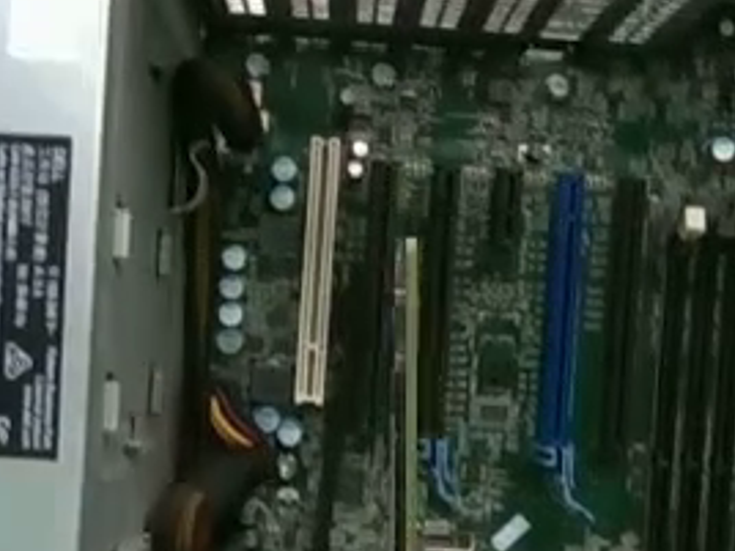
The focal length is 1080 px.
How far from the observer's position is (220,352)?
0.362 metres

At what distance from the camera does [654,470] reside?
363 mm

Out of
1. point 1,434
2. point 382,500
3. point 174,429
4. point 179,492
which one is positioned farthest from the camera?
point 382,500

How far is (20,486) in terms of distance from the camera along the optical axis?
0.214 meters

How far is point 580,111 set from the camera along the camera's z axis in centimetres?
37.2

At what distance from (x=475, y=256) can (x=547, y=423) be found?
0.061m

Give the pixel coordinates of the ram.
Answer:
[410,418]

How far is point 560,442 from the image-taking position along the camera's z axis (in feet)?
1.158

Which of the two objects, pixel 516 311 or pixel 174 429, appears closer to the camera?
pixel 174 429

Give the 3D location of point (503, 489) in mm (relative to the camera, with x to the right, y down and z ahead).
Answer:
(46, 73, 363)

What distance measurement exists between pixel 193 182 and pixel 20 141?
11.0cm

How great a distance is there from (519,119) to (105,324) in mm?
186

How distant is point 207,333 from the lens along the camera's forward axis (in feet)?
1.176

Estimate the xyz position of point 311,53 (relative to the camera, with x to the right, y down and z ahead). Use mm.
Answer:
(-19, -74, 370)

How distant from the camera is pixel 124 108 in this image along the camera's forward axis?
0.242 m

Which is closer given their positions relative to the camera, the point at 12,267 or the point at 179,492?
the point at 12,267

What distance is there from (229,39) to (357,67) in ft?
0.145

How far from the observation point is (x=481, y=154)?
0.370m
